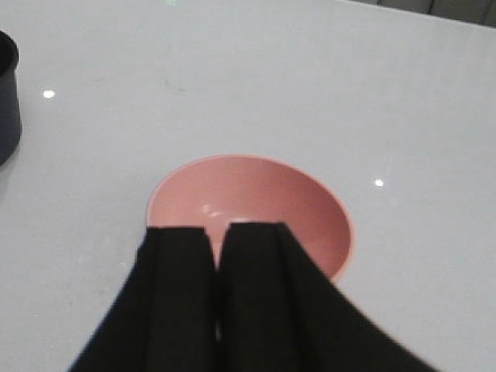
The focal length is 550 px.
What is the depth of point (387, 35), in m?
0.77
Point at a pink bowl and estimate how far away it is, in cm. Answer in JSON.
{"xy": [213, 192], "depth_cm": 40.7}
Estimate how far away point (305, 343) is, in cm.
7.1
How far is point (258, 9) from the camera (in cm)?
81.4
